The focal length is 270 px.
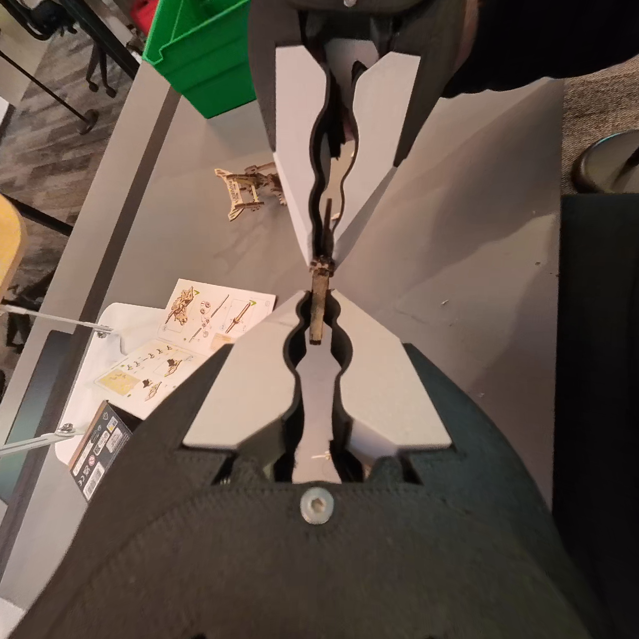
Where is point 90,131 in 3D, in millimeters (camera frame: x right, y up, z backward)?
(-1950, 1599, -2278)

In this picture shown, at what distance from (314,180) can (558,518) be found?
261 millimetres

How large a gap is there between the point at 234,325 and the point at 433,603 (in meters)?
0.302

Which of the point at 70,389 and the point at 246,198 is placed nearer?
the point at 246,198

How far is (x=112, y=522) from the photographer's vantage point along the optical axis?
0.165ft

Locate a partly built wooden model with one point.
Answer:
(247,192)

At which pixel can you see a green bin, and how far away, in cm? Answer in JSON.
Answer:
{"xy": [200, 59], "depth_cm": 35.4}

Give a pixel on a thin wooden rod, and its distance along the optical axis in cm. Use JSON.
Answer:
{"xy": [317, 316], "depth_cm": 13.2}

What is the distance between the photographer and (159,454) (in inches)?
2.42

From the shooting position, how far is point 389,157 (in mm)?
126

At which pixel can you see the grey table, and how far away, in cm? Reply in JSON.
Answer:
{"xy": [449, 242], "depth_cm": 24.8}

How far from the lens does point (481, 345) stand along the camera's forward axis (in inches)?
8.59

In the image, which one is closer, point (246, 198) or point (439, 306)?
point (439, 306)

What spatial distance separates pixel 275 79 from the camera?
12.4 centimetres

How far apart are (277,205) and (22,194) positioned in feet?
11.801

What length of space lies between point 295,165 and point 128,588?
0.152 m

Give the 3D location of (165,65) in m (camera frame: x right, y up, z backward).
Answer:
(-0.209, 0.344, -0.364)

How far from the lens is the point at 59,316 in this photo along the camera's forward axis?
0.466 metres

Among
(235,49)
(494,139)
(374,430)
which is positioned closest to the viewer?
(374,430)

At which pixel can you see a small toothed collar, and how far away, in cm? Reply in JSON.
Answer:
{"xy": [322, 267], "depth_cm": 14.8}

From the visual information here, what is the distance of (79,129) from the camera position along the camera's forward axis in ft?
7.665

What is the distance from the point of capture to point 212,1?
0.445 metres
